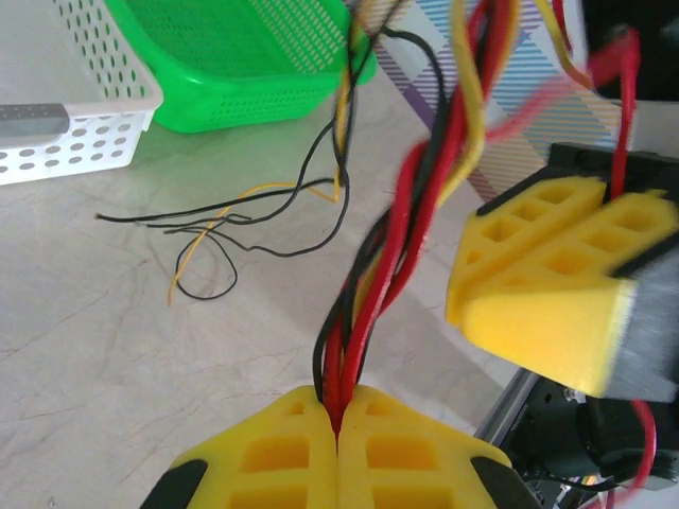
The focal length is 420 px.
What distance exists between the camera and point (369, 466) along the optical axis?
64mm

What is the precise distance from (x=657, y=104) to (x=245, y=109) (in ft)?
1.04

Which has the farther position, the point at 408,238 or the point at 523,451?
the point at 523,451

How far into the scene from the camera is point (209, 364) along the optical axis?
0.30m

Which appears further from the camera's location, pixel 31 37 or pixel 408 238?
pixel 31 37

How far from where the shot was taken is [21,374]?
239 millimetres

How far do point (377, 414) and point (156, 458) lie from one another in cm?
23.1

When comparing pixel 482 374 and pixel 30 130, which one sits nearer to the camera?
pixel 30 130

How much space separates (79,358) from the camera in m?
0.26

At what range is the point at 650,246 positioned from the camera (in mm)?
100

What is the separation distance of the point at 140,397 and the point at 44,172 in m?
0.17

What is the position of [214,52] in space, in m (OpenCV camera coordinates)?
(-0.130, -0.223, 0.454)

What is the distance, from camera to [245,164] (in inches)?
16.03

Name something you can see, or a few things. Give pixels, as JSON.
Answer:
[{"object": "cables", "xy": [366, 308]}]

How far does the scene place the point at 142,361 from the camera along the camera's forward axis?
10.89 inches

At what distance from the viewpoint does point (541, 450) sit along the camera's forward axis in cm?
39.2

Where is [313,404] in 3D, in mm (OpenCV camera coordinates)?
(-4, 29, 82)

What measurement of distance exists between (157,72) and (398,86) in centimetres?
53.2
